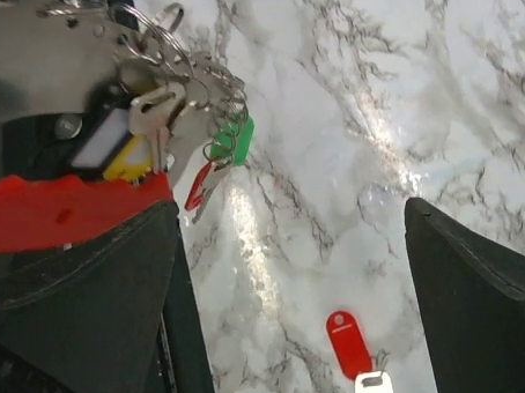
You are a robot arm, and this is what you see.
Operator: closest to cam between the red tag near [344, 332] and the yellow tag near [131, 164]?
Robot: The yellow tag
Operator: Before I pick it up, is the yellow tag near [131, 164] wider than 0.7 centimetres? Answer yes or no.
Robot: Yes
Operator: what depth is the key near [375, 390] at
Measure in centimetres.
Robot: About 30.8 centimetres
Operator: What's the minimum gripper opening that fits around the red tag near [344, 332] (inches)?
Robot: About 0.8 inches
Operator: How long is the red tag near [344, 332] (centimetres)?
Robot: About 4.3 centimetres
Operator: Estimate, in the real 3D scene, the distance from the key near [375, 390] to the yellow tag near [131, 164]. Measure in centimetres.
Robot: About 23.5 centimetres
